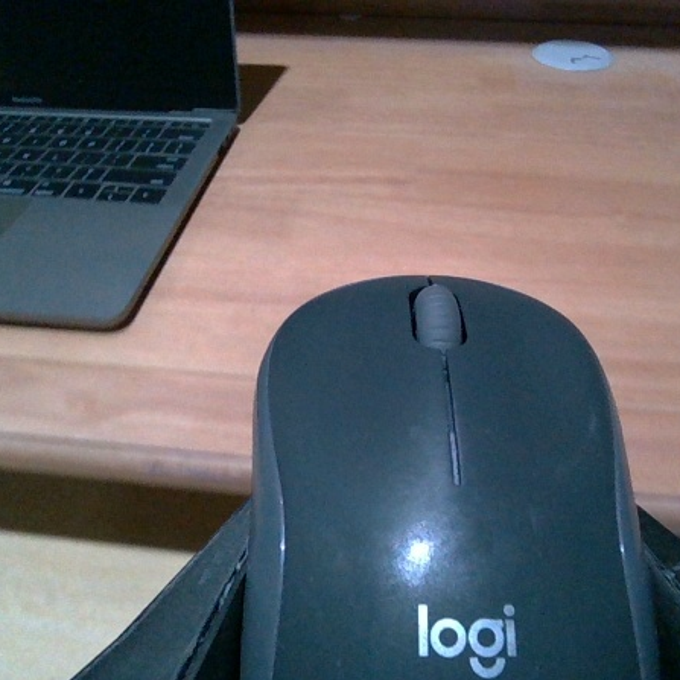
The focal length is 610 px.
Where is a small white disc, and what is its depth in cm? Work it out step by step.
Location: (571, 55)
Edges: (531, 55), (612, 55)
Apparent size = 612 - 531 = 81 px
True size ~ 7.3 cm
Depth = focal length * true size / apparent size = 610 * 7.3 / 81 = 55.0 cm
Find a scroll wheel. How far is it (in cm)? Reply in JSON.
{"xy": [434, 312], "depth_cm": 9.8}
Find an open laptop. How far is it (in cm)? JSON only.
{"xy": [31, 183], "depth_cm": 35.1}
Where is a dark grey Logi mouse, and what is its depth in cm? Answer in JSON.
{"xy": [449, 455], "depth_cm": 8.0}
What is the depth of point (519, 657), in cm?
6.6
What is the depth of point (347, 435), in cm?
8.2
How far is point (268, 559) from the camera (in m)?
0.07
